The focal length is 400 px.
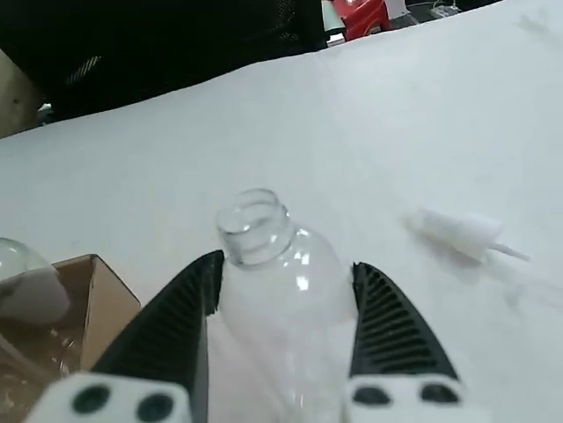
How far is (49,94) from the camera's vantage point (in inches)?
23.40

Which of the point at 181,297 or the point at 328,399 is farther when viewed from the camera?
the point at 328,399

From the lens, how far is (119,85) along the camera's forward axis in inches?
22.61

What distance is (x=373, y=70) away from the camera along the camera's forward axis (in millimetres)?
395

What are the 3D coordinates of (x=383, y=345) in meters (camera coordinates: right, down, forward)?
(0.022, 0.031, 0.092)

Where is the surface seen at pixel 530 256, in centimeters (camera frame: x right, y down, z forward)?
(14.1, 2.6, 23.2)

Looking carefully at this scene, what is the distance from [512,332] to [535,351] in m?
0.013

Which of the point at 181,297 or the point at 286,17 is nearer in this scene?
the point at 181,297

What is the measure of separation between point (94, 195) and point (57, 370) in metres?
0.164

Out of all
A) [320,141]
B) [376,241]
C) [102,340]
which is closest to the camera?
[102,340]

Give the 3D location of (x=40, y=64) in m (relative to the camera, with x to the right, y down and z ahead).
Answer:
(-0.346, -0.205, 0.552)

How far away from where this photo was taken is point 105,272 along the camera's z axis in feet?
0.705

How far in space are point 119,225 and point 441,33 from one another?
0.370 metres

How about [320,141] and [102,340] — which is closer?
[102,340]

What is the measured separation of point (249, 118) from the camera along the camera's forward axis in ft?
1.253

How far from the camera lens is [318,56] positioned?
43.5 centimetres

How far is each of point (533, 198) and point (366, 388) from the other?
0.771 ft

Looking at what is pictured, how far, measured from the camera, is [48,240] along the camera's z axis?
32.2 cm

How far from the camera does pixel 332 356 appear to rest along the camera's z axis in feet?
0.691

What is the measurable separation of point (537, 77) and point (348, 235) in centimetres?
22.7

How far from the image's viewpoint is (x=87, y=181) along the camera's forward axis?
14.37 inches

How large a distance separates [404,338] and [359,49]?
1.296 feet

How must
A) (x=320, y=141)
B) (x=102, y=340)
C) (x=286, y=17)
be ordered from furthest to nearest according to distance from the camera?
(x=286, y=17)
(x=320, y=141)
(x=102, y=340)
